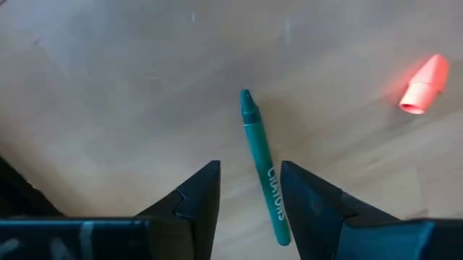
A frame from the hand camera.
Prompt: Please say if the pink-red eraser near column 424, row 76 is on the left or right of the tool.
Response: Horizontally, the pink-red eraser near column 424, row 76 is offset from the gripper to the right.

